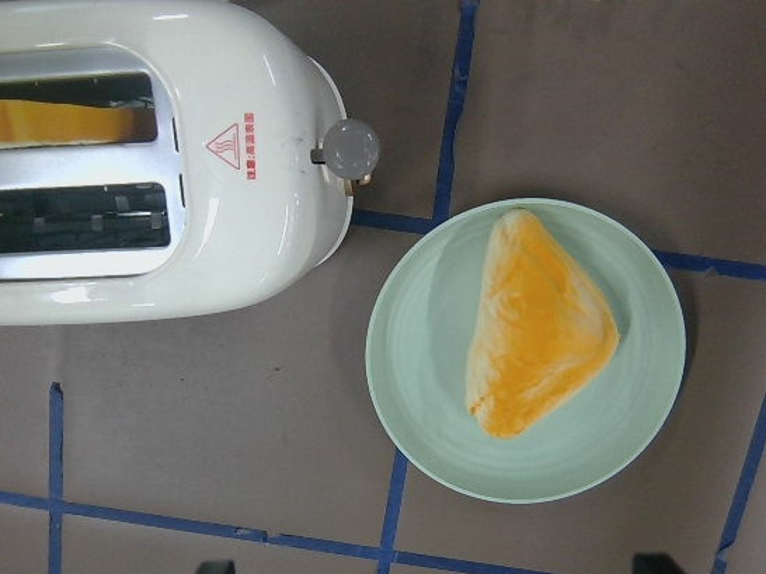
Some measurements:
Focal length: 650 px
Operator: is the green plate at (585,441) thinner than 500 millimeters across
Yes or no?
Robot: yes
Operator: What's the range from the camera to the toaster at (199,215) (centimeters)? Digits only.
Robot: 26.3
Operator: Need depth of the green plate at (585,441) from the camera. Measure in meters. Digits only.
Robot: 0.437
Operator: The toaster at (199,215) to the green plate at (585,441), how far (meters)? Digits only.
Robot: 0.298
